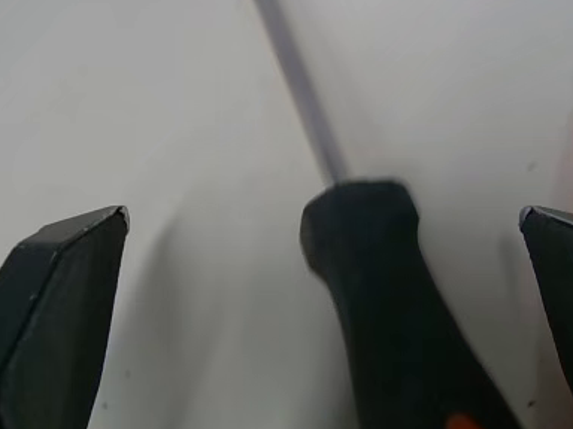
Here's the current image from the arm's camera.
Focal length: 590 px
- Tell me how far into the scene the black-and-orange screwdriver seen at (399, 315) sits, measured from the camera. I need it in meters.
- ~0.104 m
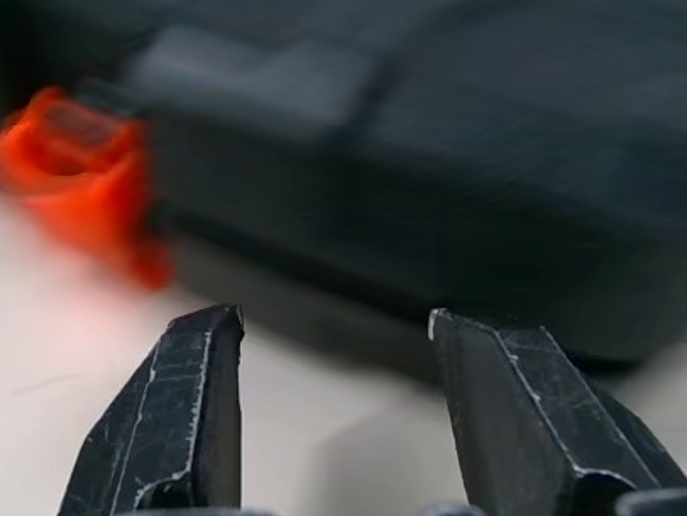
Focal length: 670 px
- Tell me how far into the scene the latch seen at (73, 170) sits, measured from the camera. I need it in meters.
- ~0.131 m
